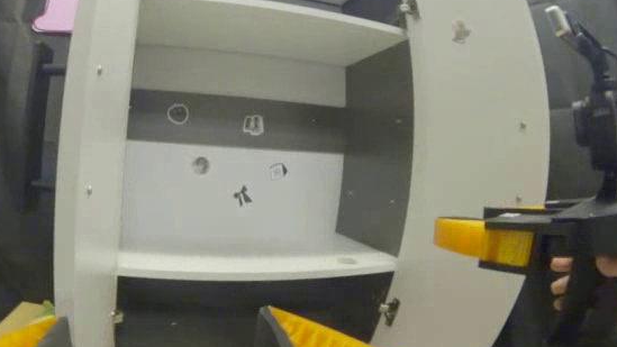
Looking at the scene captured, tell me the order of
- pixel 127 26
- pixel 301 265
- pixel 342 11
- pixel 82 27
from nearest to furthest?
1. pixel 82 27
2. pixel 127 26
3. pixel 301 265
4. pixel 342 11

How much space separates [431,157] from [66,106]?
1.746 feet

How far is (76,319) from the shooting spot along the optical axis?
196mm

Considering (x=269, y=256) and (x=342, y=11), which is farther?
(x=342, y=11)

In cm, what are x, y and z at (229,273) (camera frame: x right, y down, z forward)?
(-10.2, 16.2, 48.6)

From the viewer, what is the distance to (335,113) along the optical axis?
81.3 centimetres

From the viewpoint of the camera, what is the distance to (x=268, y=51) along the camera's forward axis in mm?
714

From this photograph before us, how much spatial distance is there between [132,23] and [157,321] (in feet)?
2.02

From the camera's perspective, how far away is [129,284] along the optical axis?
66.4cm

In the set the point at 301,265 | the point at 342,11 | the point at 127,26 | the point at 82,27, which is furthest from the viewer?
the point at 342,11

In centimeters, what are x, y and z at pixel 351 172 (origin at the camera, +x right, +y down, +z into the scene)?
(9.6, -0.1, 79.7)

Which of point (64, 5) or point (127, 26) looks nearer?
point (127, 26)

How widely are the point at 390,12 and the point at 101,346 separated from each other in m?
0.79

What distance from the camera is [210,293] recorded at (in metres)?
0.73

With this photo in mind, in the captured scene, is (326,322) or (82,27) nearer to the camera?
(82,27)

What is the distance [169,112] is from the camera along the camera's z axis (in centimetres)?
67.0

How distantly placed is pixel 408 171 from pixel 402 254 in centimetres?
16.0

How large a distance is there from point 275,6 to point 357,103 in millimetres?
328

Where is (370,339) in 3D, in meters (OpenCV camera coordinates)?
(0.154, 0.362, 0.639)

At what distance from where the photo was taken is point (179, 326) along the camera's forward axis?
61.9 centimetres

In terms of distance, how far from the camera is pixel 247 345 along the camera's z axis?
23.58 inches

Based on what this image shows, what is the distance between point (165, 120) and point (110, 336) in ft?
1.57

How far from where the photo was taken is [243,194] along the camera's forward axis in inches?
29.28
